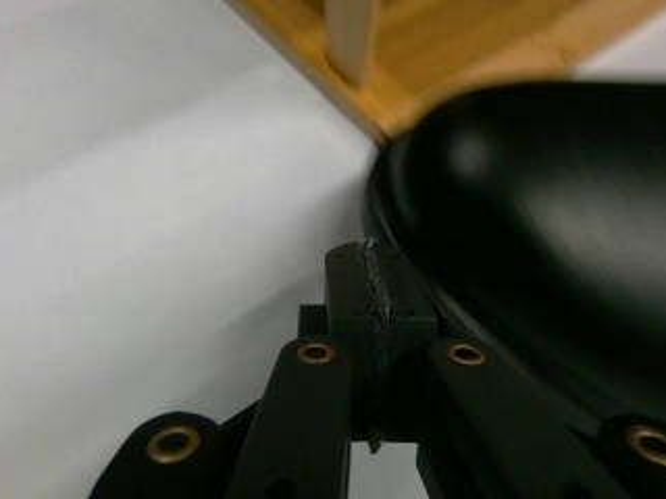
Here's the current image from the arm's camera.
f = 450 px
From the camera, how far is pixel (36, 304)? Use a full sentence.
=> The distance from the camera to pixel (36, 304) is 138 millimetres.
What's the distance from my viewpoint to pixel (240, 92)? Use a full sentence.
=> The z-distance from the camera to pixel (240, 92) is 178 millimetres.
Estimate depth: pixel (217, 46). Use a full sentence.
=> Pixel (217, 46) lies at roughly 189 millimetres from the camera.
